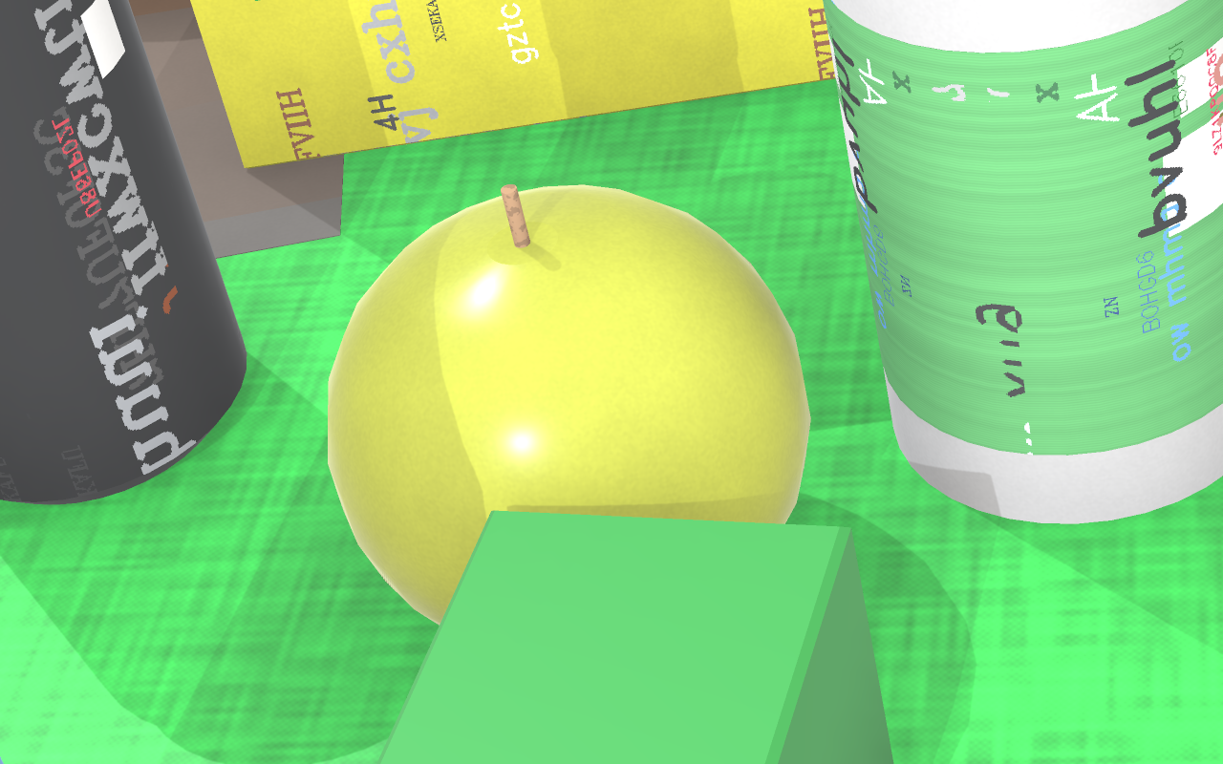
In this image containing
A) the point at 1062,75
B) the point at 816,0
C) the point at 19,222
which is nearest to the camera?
the point at 1062,75

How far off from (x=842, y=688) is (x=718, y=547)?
2.6 cm

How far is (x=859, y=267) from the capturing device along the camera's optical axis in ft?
1.739

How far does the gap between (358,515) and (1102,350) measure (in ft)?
0.391

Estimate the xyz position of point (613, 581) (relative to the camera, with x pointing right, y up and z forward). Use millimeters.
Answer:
(0, -28, 392)

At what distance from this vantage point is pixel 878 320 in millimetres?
469

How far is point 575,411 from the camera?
413 millimetres

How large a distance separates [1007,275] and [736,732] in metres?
0.104

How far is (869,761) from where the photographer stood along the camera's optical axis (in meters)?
0.407

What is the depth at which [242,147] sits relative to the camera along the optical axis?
23.40 inches

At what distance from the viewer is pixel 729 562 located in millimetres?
390

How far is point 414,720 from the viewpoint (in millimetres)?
377

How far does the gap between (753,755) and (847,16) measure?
123 millimetres

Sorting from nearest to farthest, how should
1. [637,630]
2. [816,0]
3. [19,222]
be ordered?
[637,630] < [19,222] < [816,0]

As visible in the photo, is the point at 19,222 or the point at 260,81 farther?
the point at 260,81

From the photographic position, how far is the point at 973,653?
0.444 m

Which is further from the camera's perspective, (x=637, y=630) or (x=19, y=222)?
(x=19, y=222)

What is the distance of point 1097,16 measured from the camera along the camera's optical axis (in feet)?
1.326

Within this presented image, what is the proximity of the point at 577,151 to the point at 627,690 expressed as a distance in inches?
8.85

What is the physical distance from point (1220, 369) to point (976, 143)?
6.4cm

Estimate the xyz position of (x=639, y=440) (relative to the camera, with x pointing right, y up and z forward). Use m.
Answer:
(0.004, -0.009, 0.415)

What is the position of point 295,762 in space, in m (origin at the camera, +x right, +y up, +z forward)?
(-0.051, -0.062, 0.454)
